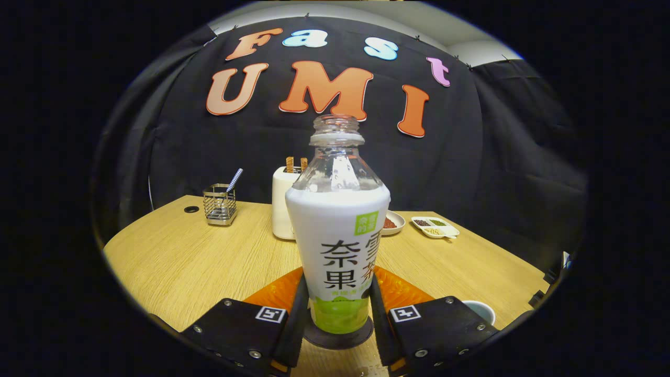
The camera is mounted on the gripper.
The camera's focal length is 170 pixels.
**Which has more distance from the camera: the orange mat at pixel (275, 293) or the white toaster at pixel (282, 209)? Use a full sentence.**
Depth comparison of the white toaster at pixel (282, 209) and the orange mat at pixel (275, 293): the farther is the white toaster.

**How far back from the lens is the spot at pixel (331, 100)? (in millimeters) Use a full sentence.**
From where the picture was taken, the spot at pixel (331, 100) is about 538 millimeters away.

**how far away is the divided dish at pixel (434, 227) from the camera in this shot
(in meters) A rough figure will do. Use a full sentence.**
From the lens, the divided dish at pixel (434, 227) is about 0.46 meters away.

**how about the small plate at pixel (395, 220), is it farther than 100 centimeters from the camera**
No.

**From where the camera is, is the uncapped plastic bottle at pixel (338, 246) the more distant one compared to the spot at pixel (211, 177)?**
No.

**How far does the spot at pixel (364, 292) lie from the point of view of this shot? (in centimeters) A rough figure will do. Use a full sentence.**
The spot at pixel (364, 292) appears at a camera distance of 10 centimeters.

